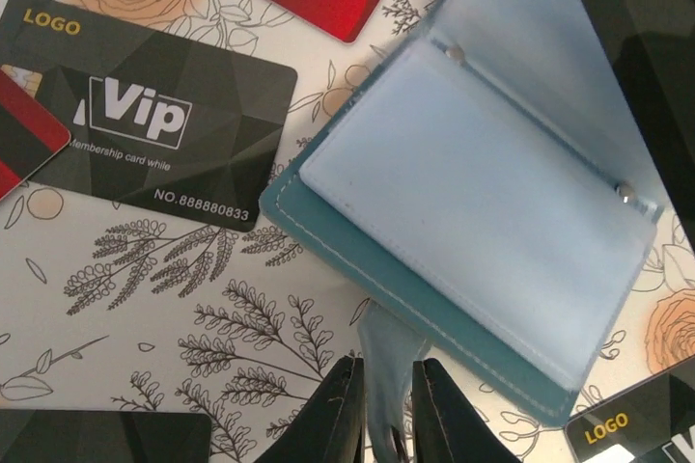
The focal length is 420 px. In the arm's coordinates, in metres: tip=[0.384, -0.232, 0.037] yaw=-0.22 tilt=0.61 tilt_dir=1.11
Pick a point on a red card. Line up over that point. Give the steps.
Red card: at (343, 24)
Spot straight below the gripper: (378, 366)
Gap right in the picture: about -0.009 m
Gap up in the picture: about 0.107 m
Picture right, in the arm's axes = (cos(yaw), sin(yaw)) = (cos(-0.22), sin(-0.22)) = (0.976, -0.218)
Picture up, in the arm's axes = (-sin(yaw), cos(yaw)) = (0.218, 0.976)
Move = gap right * picture right + gap up * picture up = -0.009 * (0.976, -0.218) + 0.107 * (0.218, 0.976) = (0.015, 0.106) m
Goal = tip + move = (0.384, -0.232) + (0.015, 0.106) = (0.399, -0.126) m
Distance to move = sqrt(0.015^2 + 0.106^2) = 0.107 m
Lined up before the move (within 0.02 m)? 0.107 >= 0.02, so no
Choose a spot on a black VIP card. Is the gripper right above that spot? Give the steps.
Black VIP card: at (169, 105)
Spot straight below the gripper: (378, 366)
Gap right in the picture: about -0.061 m
Gap up in the picture: about 0.076 m
Picture right, in the arm's axes = (cos(yaw), sin(yaw)) = (cos(-0.22), sin(-0.22)) = (0.976, -0.218)
Picture up, in the arm's axes = (-sin(yaw), cos(yaw)) = (0.218, 0.976)
Move = gap right * picture right + gap up * picture up = -0.061 * (0.976, -0.218) + 0.076 * (0.218, 0.976) = (-0.043, 0.087) m
Goal = tip + move = (0.384, -0.232) + (-0.043, 0.087) = (0.341, -0.145) m
Distance to move = sqrt((-0.043)^2 + 0.087^2) = 0.097 m
Lined up (within 0.02 m)? 0.097 >= 0.02, so no
